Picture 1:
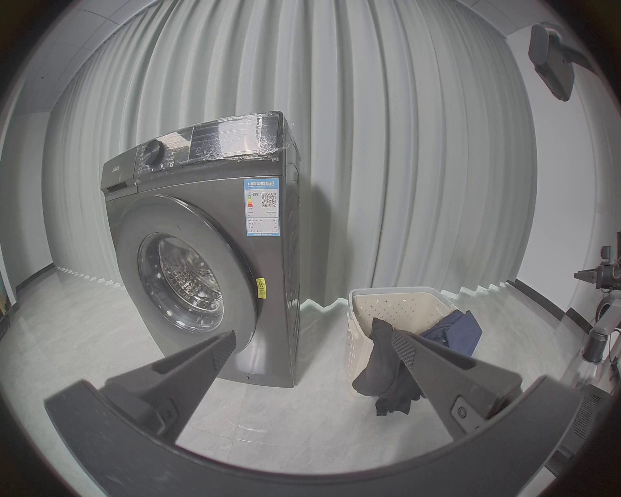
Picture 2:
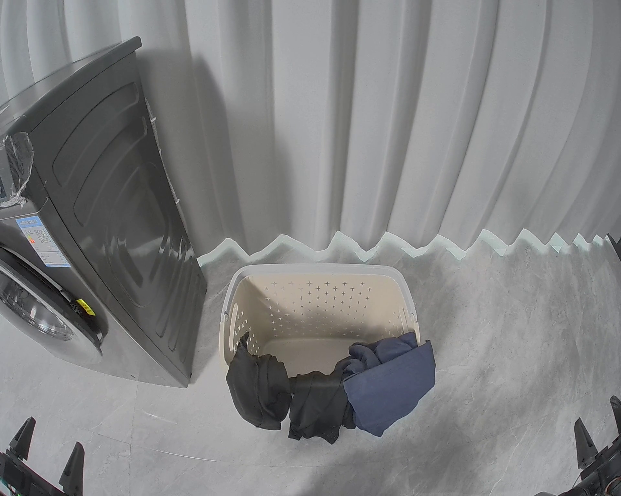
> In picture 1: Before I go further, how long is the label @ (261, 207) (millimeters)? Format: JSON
{"value_mm": 109}
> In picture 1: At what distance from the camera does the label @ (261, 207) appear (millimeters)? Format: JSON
{"value_mm": 305}
